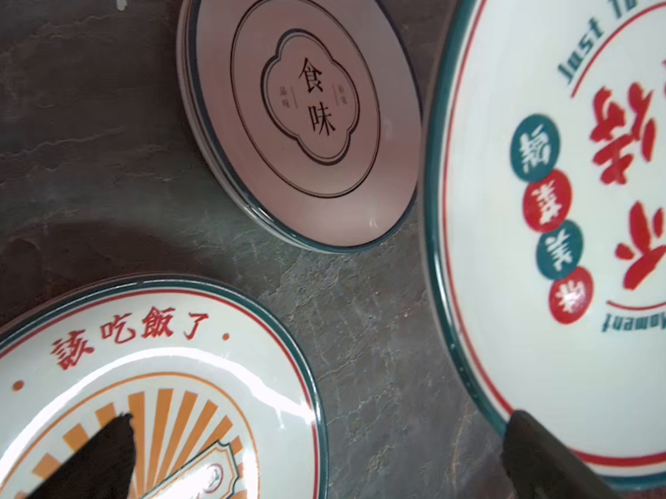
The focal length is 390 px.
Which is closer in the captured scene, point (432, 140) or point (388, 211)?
point (432, 140)

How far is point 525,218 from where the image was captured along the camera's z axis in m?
0.119

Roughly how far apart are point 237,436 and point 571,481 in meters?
0.161

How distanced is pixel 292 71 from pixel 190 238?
4.81 inches

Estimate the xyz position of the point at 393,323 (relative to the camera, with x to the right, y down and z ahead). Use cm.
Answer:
(4.9, 5.6, 33.5)

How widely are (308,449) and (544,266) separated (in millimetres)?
155

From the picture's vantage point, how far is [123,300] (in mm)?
160

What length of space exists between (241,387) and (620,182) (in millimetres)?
179

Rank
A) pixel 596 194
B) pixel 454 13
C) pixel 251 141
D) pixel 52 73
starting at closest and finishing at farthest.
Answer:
pixel 454 13 < pixel 596 194 < pixel 52 73 < pixel 251 141

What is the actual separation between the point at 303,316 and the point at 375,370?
0.081 m

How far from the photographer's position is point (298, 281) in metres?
0.272

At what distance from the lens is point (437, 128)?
0.323ft

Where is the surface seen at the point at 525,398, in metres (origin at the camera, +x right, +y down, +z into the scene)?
(0.059, 0.042, 0.128)

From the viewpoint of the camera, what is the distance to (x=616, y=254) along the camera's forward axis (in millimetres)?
135

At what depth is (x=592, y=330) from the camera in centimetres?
13.8

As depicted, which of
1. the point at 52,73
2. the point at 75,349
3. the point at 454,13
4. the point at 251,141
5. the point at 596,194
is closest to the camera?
the point at 454,13

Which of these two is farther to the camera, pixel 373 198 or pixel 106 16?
pixel 373 198

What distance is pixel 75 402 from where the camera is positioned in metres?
0.155

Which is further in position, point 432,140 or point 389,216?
point 389,216

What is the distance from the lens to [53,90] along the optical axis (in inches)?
6.99

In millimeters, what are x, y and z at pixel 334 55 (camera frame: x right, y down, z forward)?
(1, -134, 280)

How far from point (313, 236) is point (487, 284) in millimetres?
135

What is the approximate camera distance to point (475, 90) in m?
0.099
